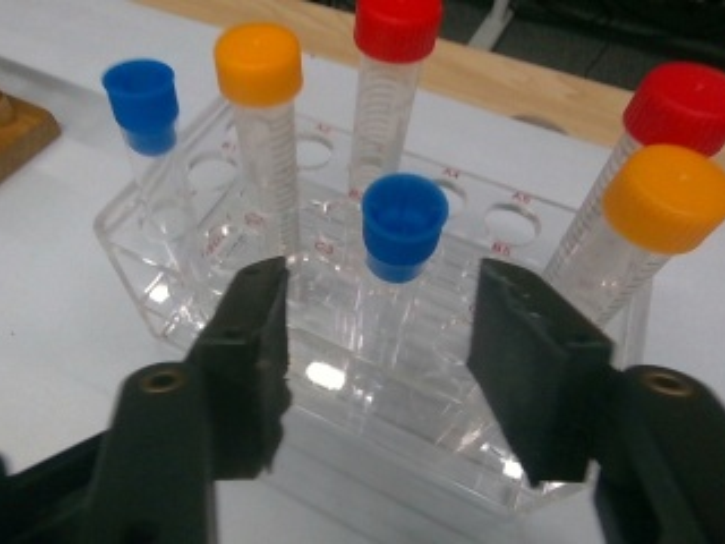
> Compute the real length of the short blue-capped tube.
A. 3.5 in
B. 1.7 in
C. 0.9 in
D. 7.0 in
C
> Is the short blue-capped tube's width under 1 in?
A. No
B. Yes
B
